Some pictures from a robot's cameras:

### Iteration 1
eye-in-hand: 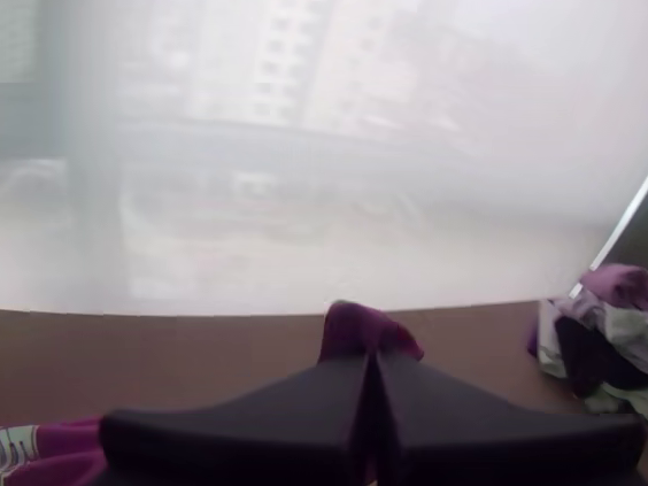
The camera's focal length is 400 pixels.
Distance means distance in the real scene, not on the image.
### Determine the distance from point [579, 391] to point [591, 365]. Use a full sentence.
Point [579, 391] and point [591, 365] sit about 5 centimetres from each other.


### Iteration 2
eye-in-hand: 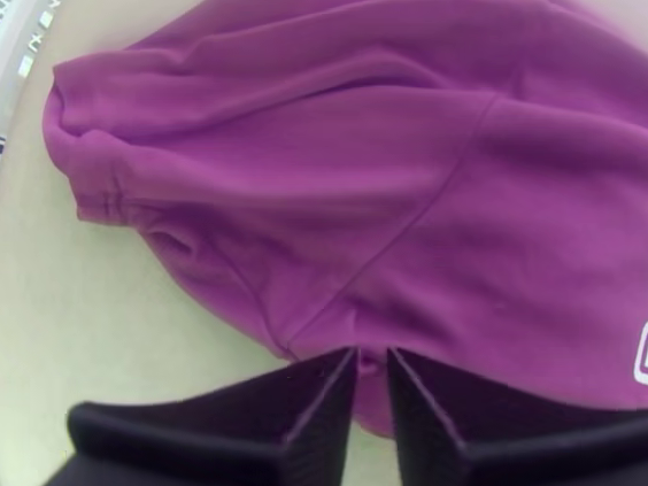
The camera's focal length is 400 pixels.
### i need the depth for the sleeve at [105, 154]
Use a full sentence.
The camera sees the sleeve at [105, 154] at a depth of 15 centimetres.

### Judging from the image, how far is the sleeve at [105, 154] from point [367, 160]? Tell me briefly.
Straight-line distance, the sleeve at [105, 154] to point [367, 160]: 11 centimetres.

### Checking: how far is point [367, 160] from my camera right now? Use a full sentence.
The distance from the camera to point [367, 160] is 14 centimetres.


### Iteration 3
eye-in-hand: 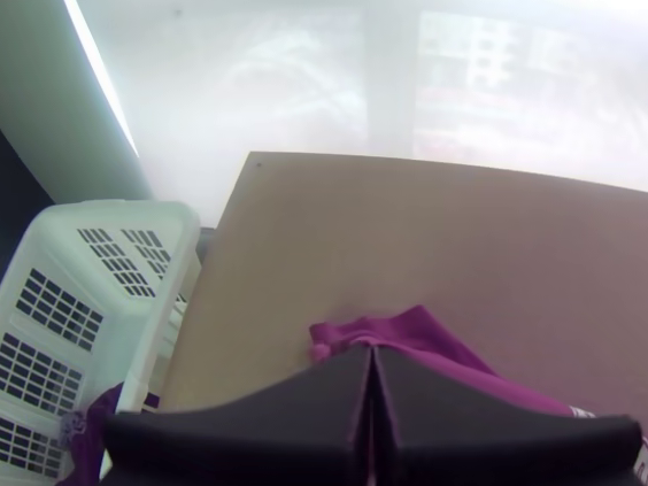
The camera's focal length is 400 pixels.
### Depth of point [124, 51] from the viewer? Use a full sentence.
From where the picture was taken, point [124, 51] is about 59 centimetres away.

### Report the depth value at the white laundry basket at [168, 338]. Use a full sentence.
The camera sees the white laundry basket at [168, 338] at a depth of 42 centimetres.

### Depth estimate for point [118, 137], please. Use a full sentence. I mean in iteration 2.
The distance between the camera and point [118, 137] comes out to 16 centimetres.

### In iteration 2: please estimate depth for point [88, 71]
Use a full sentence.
Seen from the camera, point [88, 71] lies at a depth of 17 centimetres.


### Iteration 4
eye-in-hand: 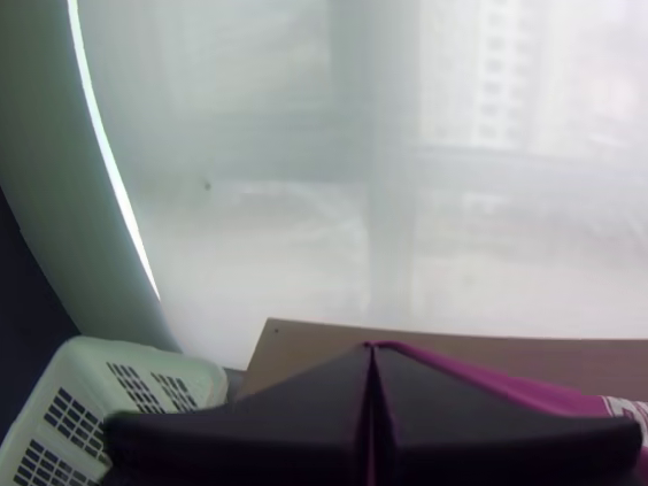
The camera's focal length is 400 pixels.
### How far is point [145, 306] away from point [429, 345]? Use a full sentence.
The vector from point [145, 306] to point [429, 345] has a length of 75 centimetres.

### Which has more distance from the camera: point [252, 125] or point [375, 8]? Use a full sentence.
Of the two, point [375, 8] and point [252, 125], the farther is point [252, 125].

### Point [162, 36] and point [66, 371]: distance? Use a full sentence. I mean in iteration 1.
Point [162, 36] and point [66, 371] are 45 centimetres apart.

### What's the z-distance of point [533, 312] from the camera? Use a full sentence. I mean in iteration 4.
The range from the camera to point [533, 312] is 67 centimetres.

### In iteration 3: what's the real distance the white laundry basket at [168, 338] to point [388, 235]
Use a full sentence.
The distance separating the white laundry basket at [168, 338] and point [388, 235] is roughly 28 centimetres.

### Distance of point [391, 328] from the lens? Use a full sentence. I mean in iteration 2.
Point [391, 328] appears at a camera distance of 13 centimetres.

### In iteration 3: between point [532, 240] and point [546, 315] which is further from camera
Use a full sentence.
Comparing point [546, 315] and point [532, 240], the more distant object is point [532, 240].

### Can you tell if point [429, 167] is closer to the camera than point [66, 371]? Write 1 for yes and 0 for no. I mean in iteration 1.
0

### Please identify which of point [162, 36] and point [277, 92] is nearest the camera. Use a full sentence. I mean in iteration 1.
Between point [162, 36] and point [277, 92], the lens is nearest to point [162, 36].

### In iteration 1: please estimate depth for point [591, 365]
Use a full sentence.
The z-distance from the camera to point [591, 365] is 54 centimetres.

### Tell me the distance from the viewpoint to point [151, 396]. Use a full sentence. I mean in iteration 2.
Point [151, 396] has a depth from the camera of 16 centimetres.

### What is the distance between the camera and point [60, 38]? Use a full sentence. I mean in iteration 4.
The camera sees point [60, 38] at a depth of 57 centimetres.

